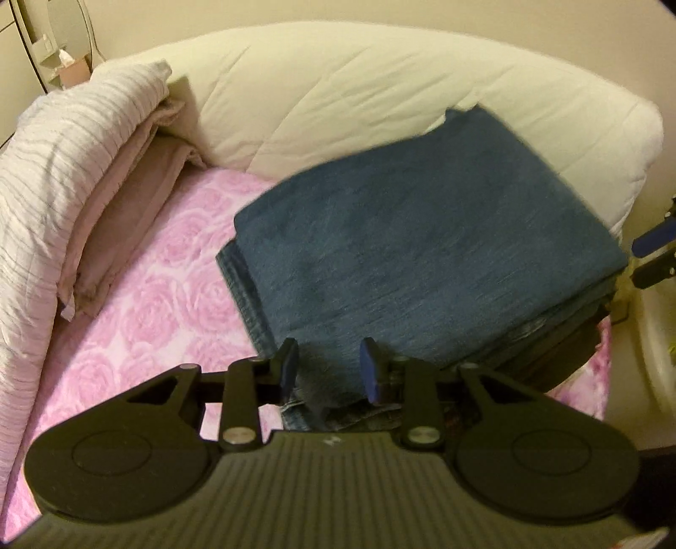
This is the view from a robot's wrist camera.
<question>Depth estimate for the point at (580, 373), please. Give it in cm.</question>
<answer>About 31.9 cm</answer>
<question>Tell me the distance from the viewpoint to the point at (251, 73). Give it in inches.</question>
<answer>About 17.5 in</answer>
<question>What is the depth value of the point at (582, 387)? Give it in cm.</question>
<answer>About 31.1 cm</answer>
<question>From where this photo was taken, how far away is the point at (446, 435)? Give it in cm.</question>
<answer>About 6.3 cm</answer>
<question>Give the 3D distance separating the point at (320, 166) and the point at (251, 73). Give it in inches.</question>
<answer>About 13.8 in</answer>
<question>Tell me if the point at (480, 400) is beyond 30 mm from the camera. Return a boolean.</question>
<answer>True</answer>
